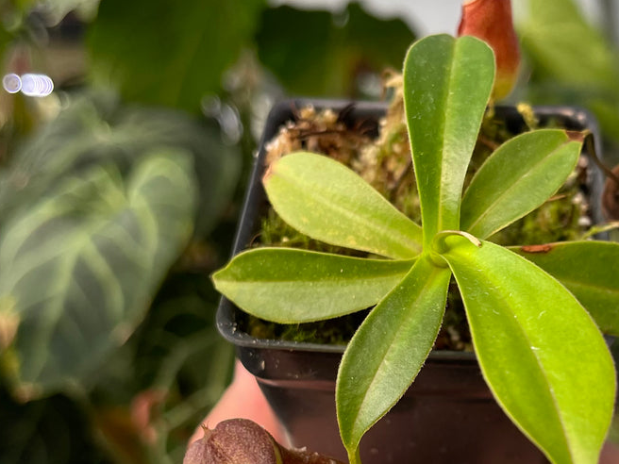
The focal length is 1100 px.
What's the grasp width for the rosette of leaves?
a) 0.072 m b) 0.042 m

a

closer one? the square nursery pot at pixel (432,417) / the elongated green leaf at pixel (538,356)
a) the square nursery pot b) the elongated green leaf

b

